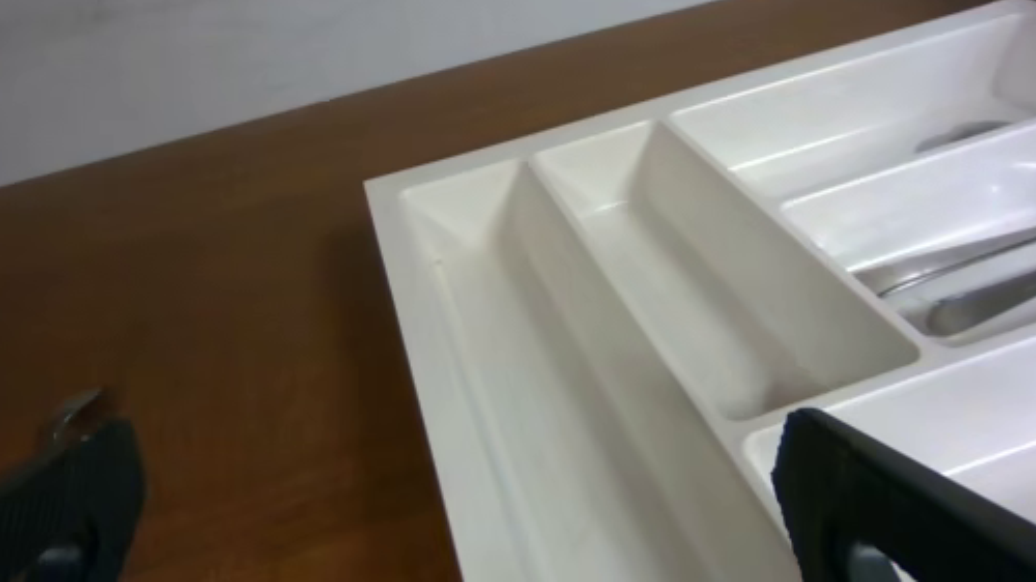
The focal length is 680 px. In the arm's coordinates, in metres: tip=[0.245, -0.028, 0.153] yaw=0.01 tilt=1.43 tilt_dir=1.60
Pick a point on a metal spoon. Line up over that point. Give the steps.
Metal spoon: at (906, 272)
Where the gripper would land: below the image
Error right in the image ≈ 0.187 m
Error up in the image ≈ 0.186 m
Image right, in the arm's axes = (cos(yaw), sin(yaw)) = (cos(0.01), sin(0.01)) = (1.000, 0.010)
Image up, in the arm's axes = (-sin(yaw), cos(yaw)) = (-0.010, 1.000)
Move = error right · image right + error up · image up = 0.187 · (1.000, 0.010) + 0.186 · (-0.010, 1.000) = (0.185, 0.188) m
Goal = tip + move = (0.245, -0.028) + (0.185, 0.188) = (0.430, 0.160) m
Distance to move = √(0.185² + 0.188²) = 0.264 m
Lined up to begin with (within 0.02 m)? 0.264 ≥ 0.02, so no
